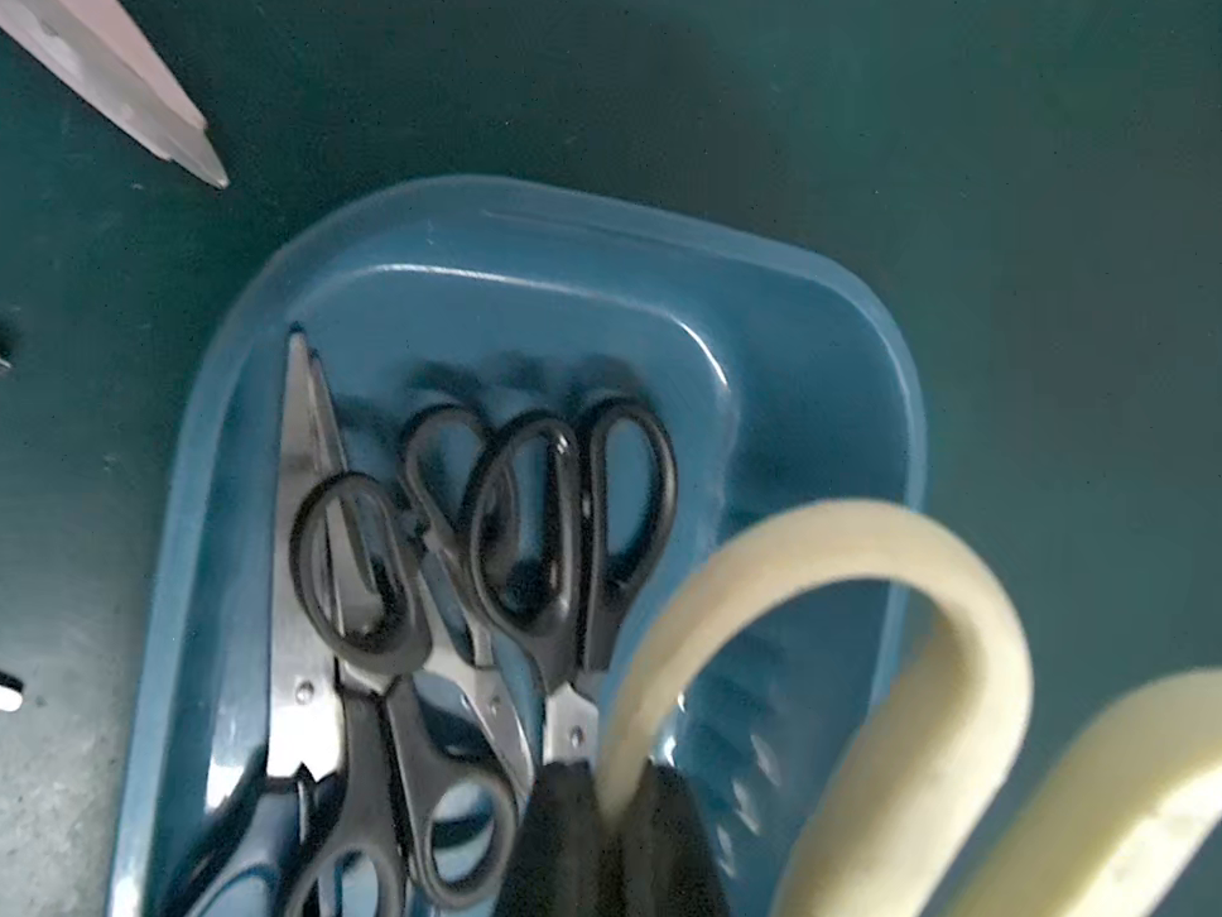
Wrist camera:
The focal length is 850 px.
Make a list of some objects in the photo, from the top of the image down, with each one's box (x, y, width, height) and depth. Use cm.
1. silver scissors: [290, 374, 231, 537]; 20.2 cm
2. black-handled scissors: [461, 398, 216, 365]; 22.4 cm

